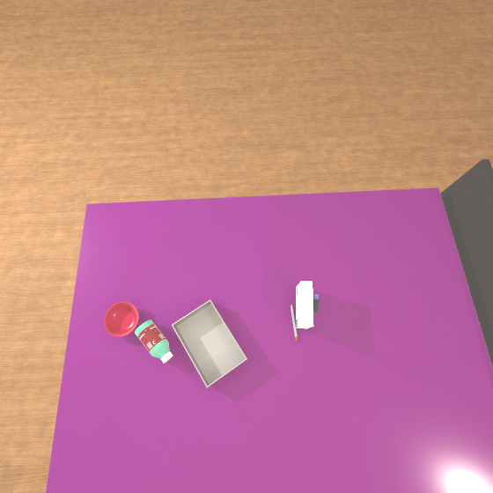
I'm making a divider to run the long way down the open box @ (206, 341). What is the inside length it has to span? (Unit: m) 0.181
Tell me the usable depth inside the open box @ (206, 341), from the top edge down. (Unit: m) 0.043
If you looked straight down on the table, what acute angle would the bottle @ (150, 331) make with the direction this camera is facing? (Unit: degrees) 42
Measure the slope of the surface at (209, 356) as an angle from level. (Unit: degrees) 0
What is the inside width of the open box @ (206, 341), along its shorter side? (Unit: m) 0.118
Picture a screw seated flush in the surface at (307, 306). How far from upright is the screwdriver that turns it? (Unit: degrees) 0
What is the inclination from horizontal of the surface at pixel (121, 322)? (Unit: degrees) 1
